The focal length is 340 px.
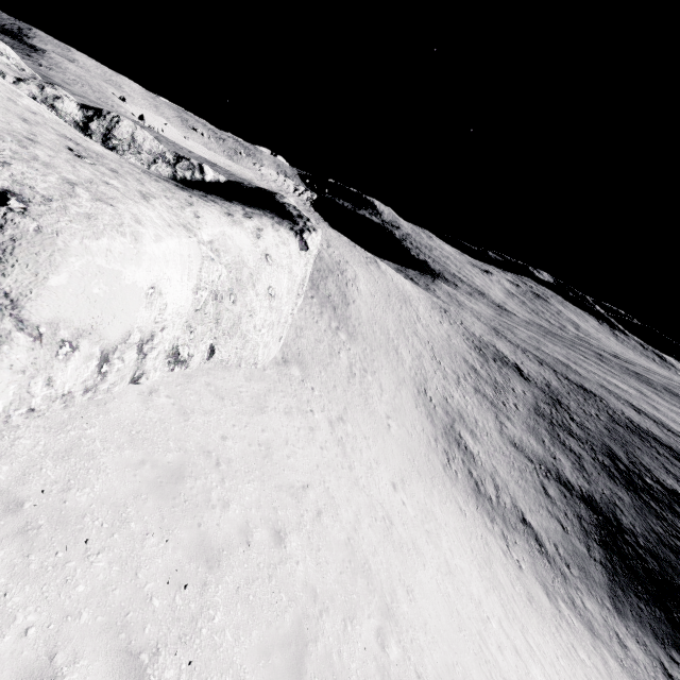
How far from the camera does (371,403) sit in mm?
27781

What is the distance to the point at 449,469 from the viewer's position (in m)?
31.1

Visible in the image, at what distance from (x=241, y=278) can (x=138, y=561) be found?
402 inches

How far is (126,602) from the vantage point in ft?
16.4

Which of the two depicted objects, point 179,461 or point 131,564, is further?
point 179,461

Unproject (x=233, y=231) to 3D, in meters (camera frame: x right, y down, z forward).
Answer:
(-4.34, -4.42, 13.80)

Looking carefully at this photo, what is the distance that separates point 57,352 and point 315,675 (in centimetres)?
766

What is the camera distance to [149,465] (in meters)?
7.22

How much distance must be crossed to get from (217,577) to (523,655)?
18.4 m

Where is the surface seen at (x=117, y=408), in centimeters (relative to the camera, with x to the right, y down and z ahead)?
(-510, 157, 779)

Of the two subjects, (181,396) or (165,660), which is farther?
(181,396)

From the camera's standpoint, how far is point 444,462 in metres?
31.2

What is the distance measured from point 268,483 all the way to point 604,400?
3447 inches

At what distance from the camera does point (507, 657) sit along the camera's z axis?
14.7 m

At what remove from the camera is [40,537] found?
15.9 feet

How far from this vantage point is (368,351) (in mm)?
35000

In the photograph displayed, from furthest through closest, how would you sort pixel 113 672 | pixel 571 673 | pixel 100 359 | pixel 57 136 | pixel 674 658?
pixel 674 658
pixel 571 673
pixel 57 136
pixel 100 359
pixel 113 672

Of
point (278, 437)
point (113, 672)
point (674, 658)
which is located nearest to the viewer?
point (113, 672)

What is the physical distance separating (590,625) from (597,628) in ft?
2.66

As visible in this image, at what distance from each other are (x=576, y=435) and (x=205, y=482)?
202 feet

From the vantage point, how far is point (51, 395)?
20.5ft

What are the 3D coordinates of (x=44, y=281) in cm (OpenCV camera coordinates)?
(-500, -100, 575)
